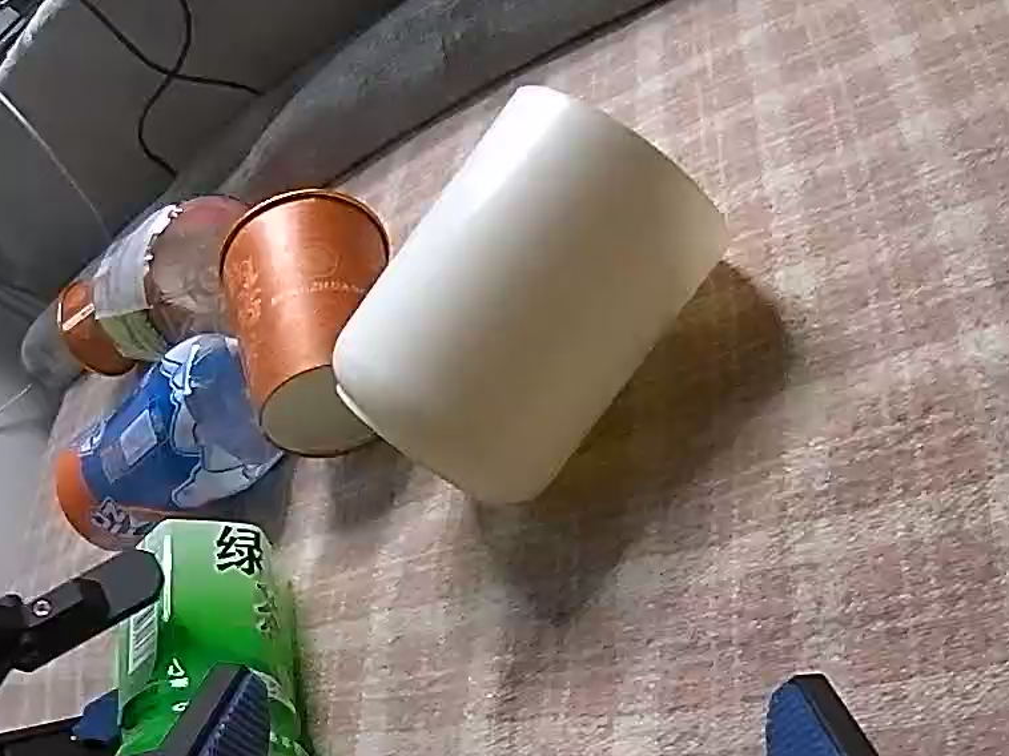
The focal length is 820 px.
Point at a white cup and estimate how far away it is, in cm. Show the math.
Pixel: (569, 242)
Opposite edges: (407, 455), (644, 140)
Apparent size = sqrt((644 - 407)^2 + (455 - 140)^2) = 394 px
Actual size: about 9.4 cm
Distance = focal length * actual size / apparent size = 820 * 9.4 / 394 = 19.6 cm
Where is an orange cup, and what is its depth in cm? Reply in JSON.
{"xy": [302, 261], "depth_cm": 28.0}
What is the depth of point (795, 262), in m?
0.210
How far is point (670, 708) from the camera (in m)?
0.181
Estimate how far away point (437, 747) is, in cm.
22.0
